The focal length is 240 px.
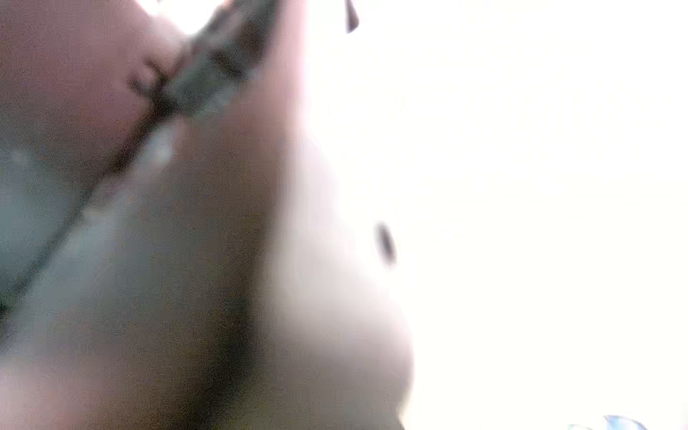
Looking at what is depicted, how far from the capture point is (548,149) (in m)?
0.095

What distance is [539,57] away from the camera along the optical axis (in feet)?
0.344

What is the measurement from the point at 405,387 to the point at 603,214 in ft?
0.287

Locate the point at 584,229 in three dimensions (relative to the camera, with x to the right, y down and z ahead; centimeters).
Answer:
(8.9, 0.5, 8.5)

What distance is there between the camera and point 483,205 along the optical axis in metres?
0.101

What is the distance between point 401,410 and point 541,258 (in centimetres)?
7.2

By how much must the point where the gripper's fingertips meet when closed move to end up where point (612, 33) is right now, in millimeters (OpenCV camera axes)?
(111, -117, 0)

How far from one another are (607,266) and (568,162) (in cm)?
3.6

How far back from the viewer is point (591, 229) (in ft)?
0.275

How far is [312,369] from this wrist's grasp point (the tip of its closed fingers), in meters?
0.043

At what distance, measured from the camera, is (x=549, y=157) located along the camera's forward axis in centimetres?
9.4

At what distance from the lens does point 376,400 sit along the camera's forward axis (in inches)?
2.67

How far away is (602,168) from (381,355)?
10.0 centimetres

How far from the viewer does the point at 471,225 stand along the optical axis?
10.1cm

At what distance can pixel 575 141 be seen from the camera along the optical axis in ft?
0.301

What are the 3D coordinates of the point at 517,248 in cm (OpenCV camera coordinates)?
(7.1, 1.2, 9.2)

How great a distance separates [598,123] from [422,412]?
12.1cm

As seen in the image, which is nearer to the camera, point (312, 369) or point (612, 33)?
point (312, 369)

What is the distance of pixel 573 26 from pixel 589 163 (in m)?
0.059

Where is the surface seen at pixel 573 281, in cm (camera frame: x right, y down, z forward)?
(8.4, 2.1, 8.3)

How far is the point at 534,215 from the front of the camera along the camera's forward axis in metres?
0.092
